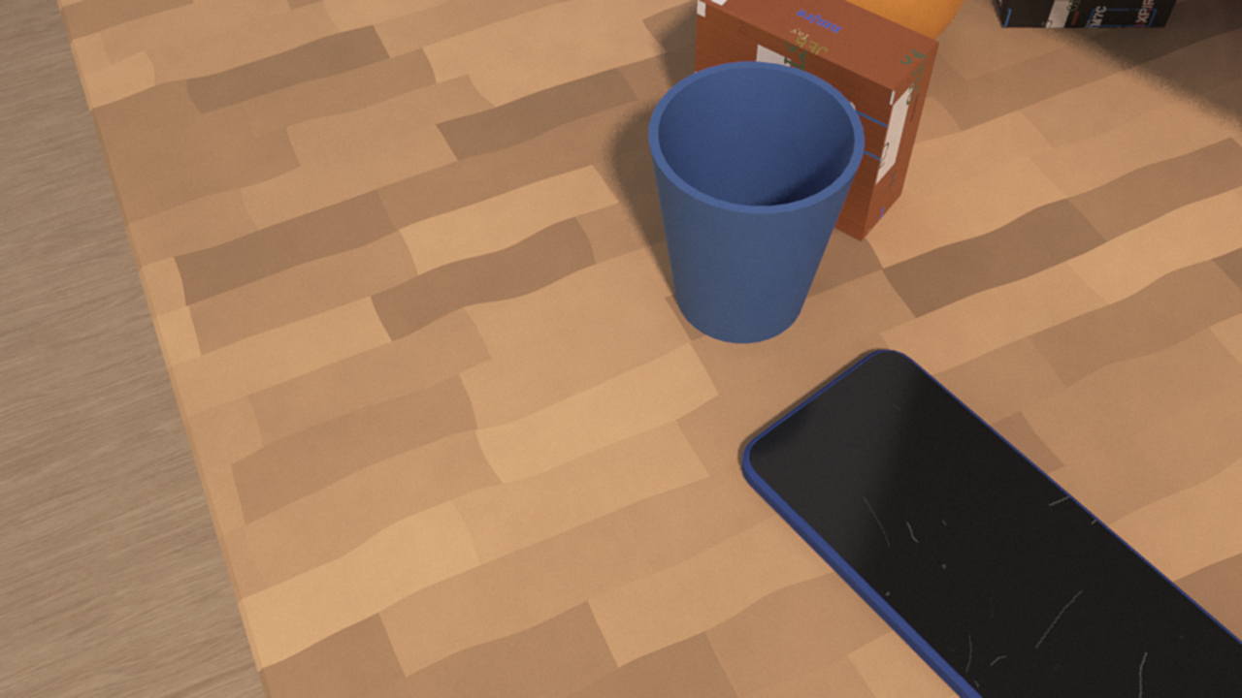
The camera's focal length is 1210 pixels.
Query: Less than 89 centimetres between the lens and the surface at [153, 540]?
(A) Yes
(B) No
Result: B
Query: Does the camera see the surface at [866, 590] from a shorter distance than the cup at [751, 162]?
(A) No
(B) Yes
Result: B
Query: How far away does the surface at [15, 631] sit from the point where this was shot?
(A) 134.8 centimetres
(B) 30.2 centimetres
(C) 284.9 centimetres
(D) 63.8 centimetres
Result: A
